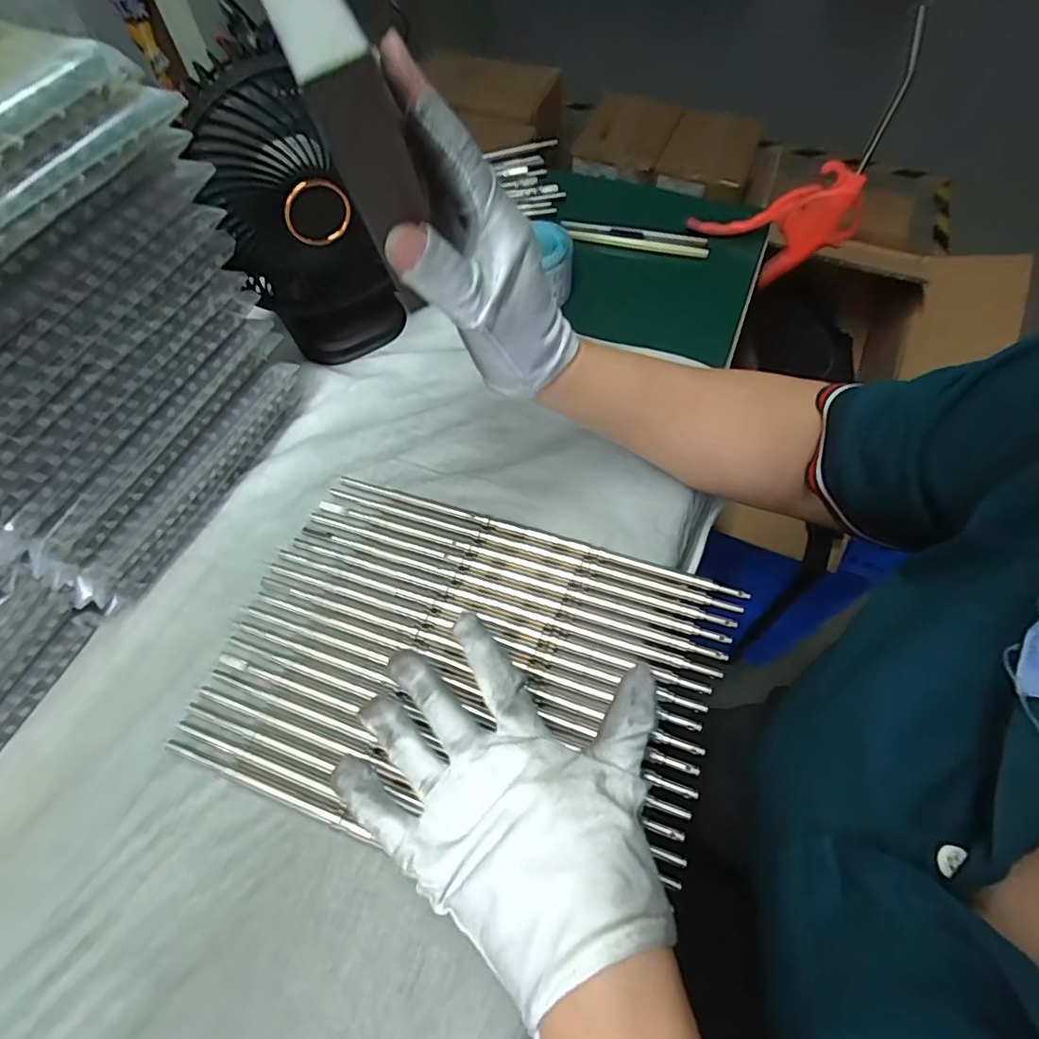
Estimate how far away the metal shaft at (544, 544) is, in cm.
34.9
